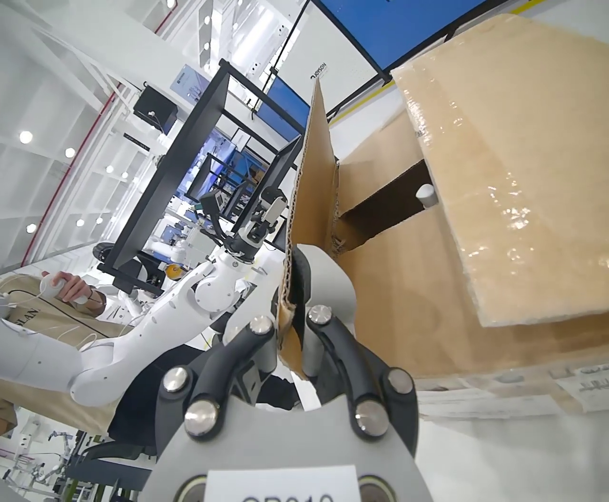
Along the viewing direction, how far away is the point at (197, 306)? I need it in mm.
457 millimetres from the camera.
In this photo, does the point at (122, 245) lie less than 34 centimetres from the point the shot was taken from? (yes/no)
No.
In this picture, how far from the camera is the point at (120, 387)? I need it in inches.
Roughly 18.6 inches from the viewpoint.
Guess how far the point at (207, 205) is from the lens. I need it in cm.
Roughly 42.0 centimetres.
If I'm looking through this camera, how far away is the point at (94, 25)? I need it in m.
Somewhere near 2.740 metres.
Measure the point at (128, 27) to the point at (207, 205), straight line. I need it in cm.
I'd say 447.3 centimetres.
